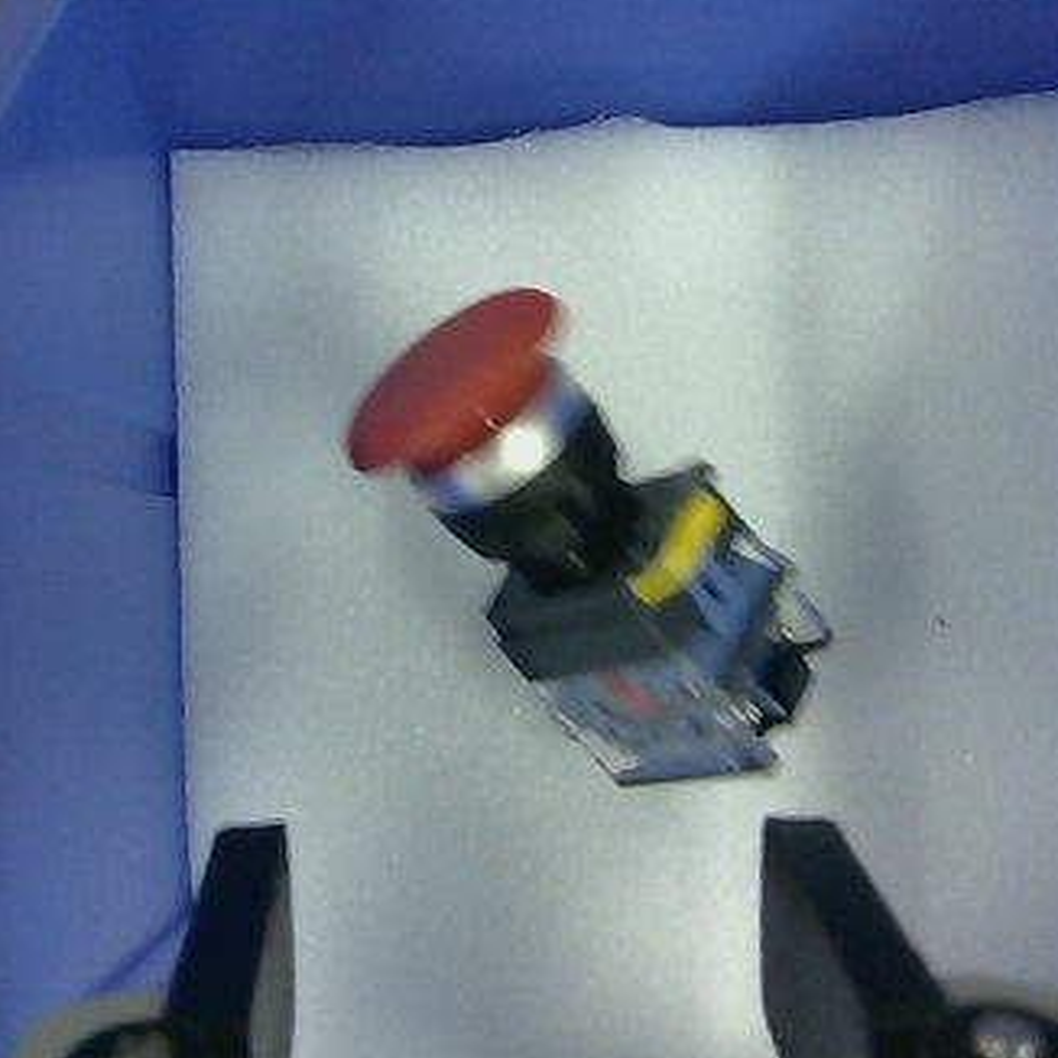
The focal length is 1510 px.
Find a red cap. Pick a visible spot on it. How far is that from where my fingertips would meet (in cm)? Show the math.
Where the fingertips would meet: at (523, 903), depth ~ 16.0 cm
Red cap: at (475, 374), depth ~ 22.7 cm
Ahead = object depth - fingertip depth = 22.7 - 16.0 = 6.7 cm
Right of the fingertips ~ -0.2 cm
Down from the fingertips ~ -5.5 cm
Distance = sqrt(ahead**2 + right**2 + down**2) = sqrt(6.7**2 + (-0.2)**2 + (-5.5)**2) = 8.7 cm
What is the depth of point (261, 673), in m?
0.274
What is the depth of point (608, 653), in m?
0.237
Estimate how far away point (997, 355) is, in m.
0.270
